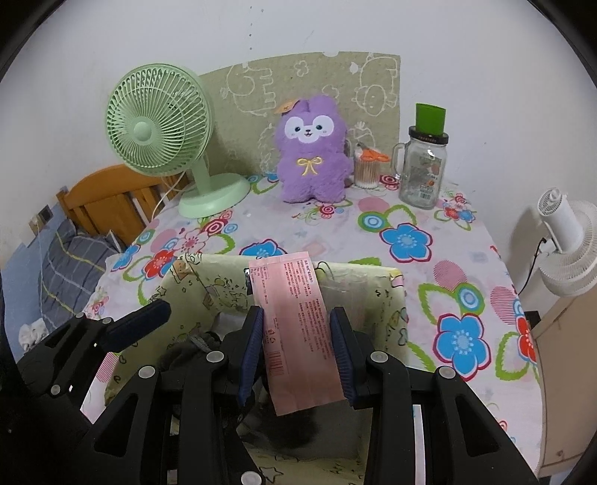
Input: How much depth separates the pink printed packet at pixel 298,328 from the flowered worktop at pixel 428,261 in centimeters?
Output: Roughly 16.5 centimetres
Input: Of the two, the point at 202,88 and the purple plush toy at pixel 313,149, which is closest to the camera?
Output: The point at 202,88
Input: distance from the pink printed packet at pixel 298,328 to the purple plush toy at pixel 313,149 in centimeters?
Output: Roughly 33.6 centimetres
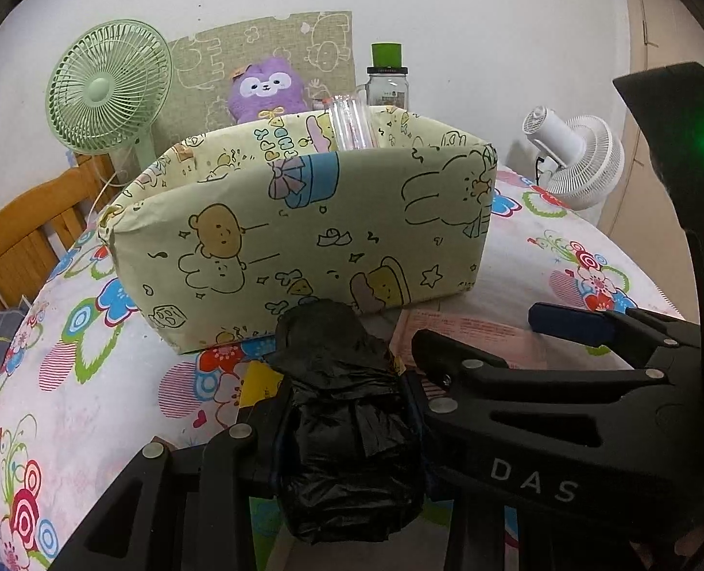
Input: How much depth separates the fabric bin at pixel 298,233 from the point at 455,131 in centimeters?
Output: Roughly 2.5 centimetres
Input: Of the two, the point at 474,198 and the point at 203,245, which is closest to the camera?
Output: The point at 203,245
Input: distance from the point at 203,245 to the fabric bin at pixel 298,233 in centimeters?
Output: Roughly 4.1 centimetres
